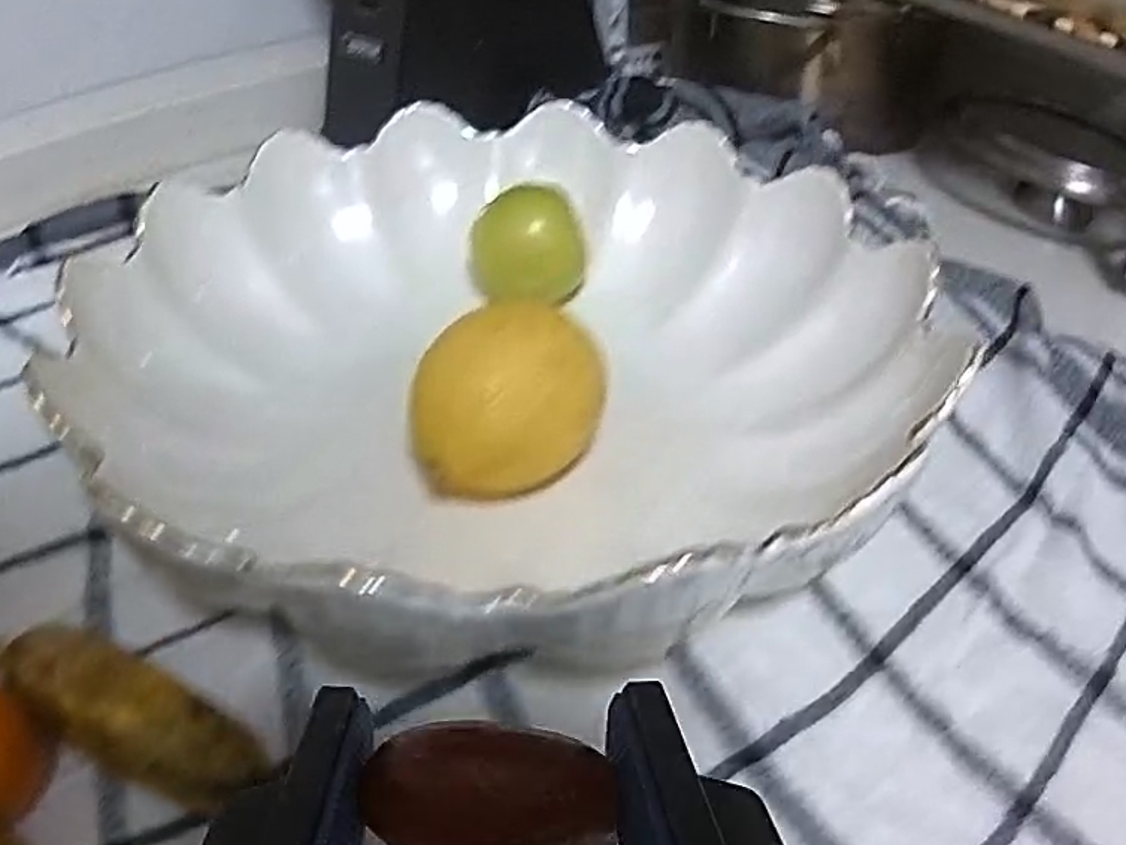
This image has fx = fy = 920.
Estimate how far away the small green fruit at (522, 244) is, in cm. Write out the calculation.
Real size ≈ 4.6 cm
Opposite edges: (468, 244), (586, 244)
Apparent size = 586 − 468 = 118 px
Depth = focal length × real size ÷ apparent size = 920 × 4.6 ÷ 118 = 35.9 cm
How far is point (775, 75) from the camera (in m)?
0.513
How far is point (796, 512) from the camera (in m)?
0.260
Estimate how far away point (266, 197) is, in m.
0.356
